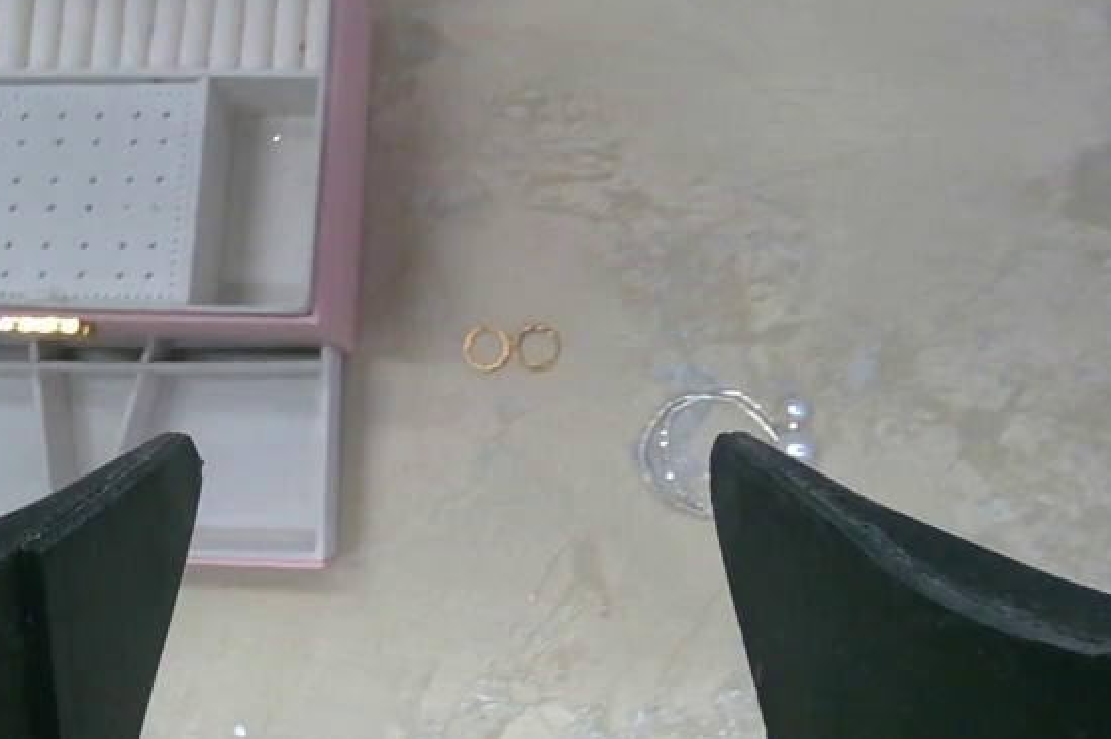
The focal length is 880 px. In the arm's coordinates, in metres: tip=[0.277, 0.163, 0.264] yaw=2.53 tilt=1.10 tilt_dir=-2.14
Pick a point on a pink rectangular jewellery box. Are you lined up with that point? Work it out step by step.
Pink rectangular jewellery box: pixel (67, 217)
Spot straight below the gripper: (498, 507)
Offset right in the image: about -0.171 m
Offset up in the image: about 0.113 m
Image right, in the arm's axes = (cos(yaw), sin(yaw)) = (cos(2.53), sin(2.53)) = (-0.819, 0.574)
Image up, in the arm's axes = (-sin(yaw), cos(yaw)) = (-0.574, -0.819)
Move = offset right * image right + offset up * image up = -0.171 * (-0.819, 0.574) + 0.113 * (-0.574, -0.819) = (0.075, -0.191) m
Goal = tip + move = (0.277, 0.163) + (0.075, -0.191) = (0.352, -0.028) m
Length of the move = sqrt(0.075^2 + (-0.191)^2) = 0.205 m
Lined up (within 0.02 m)? 0.205 >= 0.02, so no
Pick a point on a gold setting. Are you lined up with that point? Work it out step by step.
Gold setting: pixel (483, 328)
Spot straight below the gripper: (498, 507)
Offset right in the image: about -0.006 m
Offset up in the image: about 0.083 m
Image right, in the arm's axes = (cos(yaw), sin(yaw)) = (cos(2.53), sin(2.53)) = (-0.819, 0.574)
Image up, in the arm's axes = (-sin(yaw), cos(yaw)) = (-0.574, -0.819)
Move = offset right * image right + offset up * image up = -0.006 * (-0.819, 0.574) + 0.083 * (-0.574, -0.819) = (-0.043, -0.071) m
Goal = tip + move = (0.277, 0.163) + (-0.043, -0.071) = (0.234, 0.092) m
Length of the move = sqrt((-0.043)^2 + (-0.071)^2) = 0.083 m
Lined up (within 0.02 m)? 0.083 >= 0.02, so no
